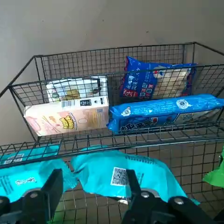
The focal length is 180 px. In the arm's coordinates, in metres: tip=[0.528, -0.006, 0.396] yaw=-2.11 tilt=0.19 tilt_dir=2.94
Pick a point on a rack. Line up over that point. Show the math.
Rack: at (115, 50)
Spot straight below the gripper: (95, 175)
Offset right in the image: about 0.062 m
Offset up in the image: about 0.118 m
Image right, in the arm's axes = (cos(yaw), sin(yaw)) = (cos(-2.11), sin(-2.11)) = (-0.513, -0.858)
Image up, in the arm's axes = (-sin(yaw), cos(yaw)) = (0.858, -0.513)
Move = offset right * image right + offset up * image up = 0.062 * (-0.513, -0.858) + 0.118 * (0.858, -0.513) = (0.069, -0.114) m
Target = tip + move = (0.528, -0.006) + (0.069, -0.114) = (0.597, -0.120) m
Distance to move = sqrt(0.069^2 + (-0.114)^2) = 0.133 m
Lined up already (within 0.02 m)? 0.133 >= 0.02, so no
